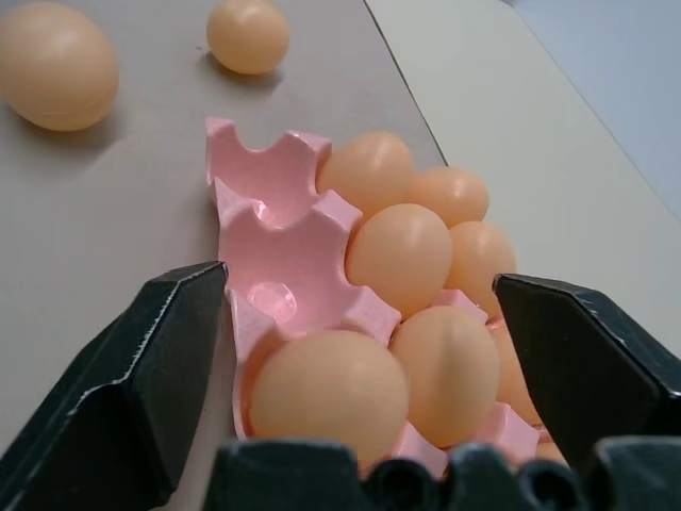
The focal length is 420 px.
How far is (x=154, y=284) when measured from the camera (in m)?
0.07

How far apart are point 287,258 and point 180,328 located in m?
0.09

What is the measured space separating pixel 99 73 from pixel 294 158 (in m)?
0.08

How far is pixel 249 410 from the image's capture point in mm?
115

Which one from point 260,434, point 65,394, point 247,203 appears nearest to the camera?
point 65,394

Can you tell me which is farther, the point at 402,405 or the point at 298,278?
the point at 298,278

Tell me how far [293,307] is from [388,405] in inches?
2.36

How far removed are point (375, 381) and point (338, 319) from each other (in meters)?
0.04

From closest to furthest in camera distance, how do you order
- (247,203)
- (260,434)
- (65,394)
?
1. (65,394)
2. (260,434)
3. (247,203)

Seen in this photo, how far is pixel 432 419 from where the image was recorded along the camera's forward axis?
0.13 metres

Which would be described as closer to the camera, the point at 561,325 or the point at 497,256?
the point at 561,325

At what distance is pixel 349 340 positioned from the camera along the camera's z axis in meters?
0.12

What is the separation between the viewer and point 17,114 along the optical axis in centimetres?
16.5

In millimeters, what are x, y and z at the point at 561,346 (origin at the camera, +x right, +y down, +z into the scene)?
(41, 17, 75)

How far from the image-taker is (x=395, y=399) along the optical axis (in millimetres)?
111

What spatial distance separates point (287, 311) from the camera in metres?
0.16

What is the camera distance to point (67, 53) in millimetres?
147

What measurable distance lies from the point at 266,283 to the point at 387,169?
0.237 ft

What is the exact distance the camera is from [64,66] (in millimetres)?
146

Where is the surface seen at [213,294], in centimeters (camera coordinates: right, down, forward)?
(-2.7, 0.9, 9.3)

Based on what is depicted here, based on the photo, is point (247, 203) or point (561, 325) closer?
point (561, 325)

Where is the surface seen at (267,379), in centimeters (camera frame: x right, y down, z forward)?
(-1.8, 3.4, 11.4)

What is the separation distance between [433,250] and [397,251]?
0.01 m
